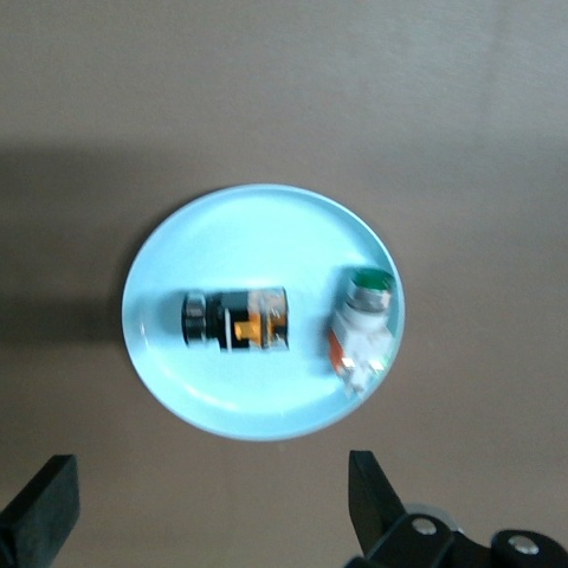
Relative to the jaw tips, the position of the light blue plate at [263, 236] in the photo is higher.
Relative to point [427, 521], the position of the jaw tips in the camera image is higher.
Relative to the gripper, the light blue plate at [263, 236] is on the right.
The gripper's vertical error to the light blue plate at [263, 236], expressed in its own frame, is 0.084m up.
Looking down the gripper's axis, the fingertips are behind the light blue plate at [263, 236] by 0.140m.
